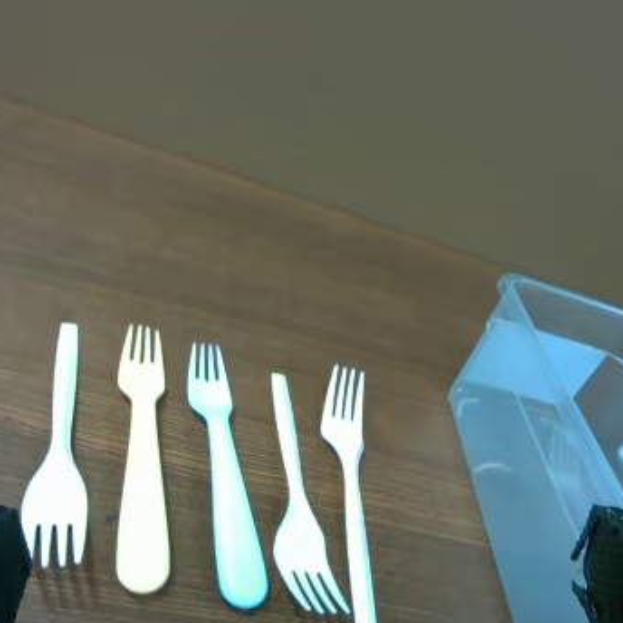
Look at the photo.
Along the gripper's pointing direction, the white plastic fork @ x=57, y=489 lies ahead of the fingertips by 13.2 centimetres.
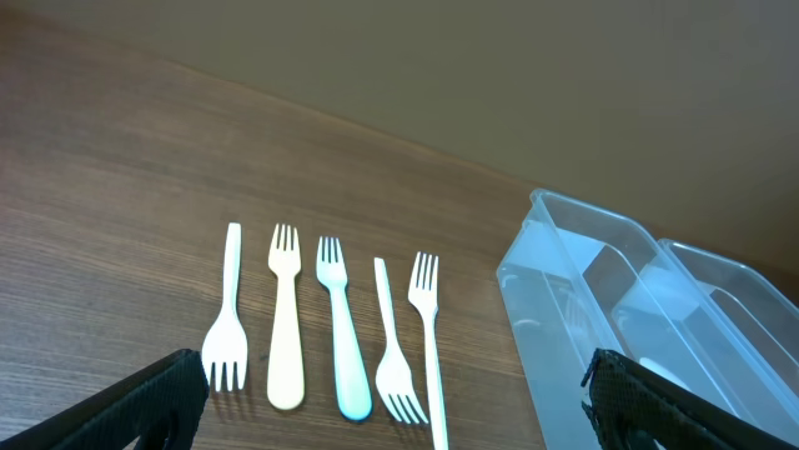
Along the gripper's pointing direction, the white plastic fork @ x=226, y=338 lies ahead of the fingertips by 13.0 centimetres.
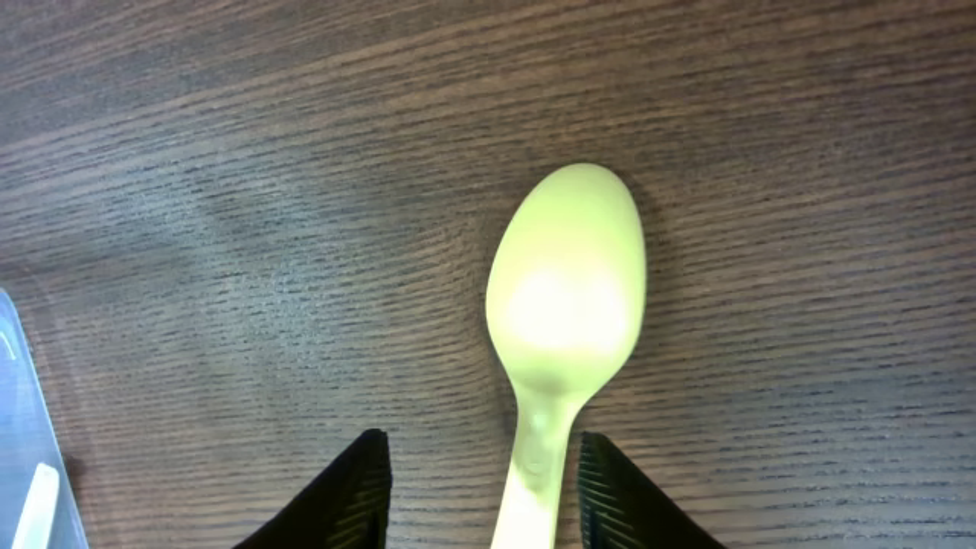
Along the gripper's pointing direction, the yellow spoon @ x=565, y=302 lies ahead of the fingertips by 1.6 centimetres.
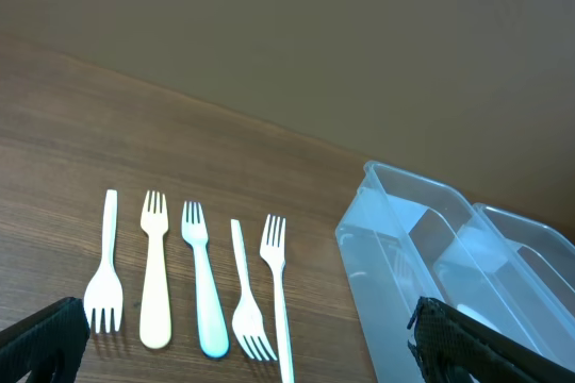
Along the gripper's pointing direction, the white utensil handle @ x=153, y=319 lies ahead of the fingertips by 11.6 centimetres.
